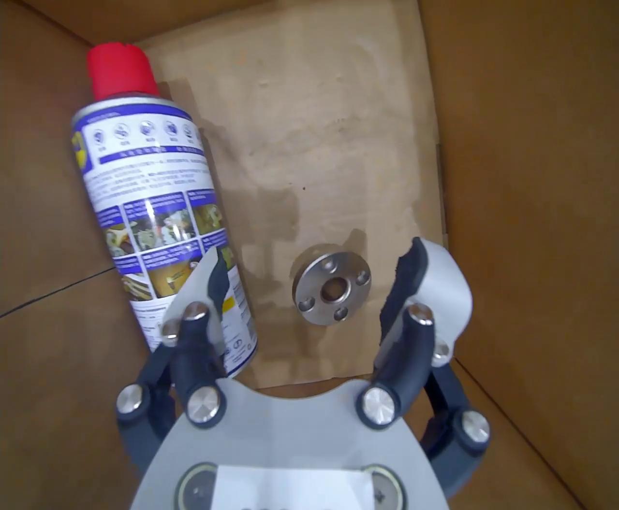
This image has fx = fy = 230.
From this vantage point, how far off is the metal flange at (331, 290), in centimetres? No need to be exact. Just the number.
16
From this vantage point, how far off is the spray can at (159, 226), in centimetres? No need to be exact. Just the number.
11
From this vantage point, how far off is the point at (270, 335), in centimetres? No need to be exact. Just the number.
19
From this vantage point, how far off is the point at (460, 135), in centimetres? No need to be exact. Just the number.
13
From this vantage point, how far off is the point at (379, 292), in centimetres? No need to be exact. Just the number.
18
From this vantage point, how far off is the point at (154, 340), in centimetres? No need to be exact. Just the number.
13
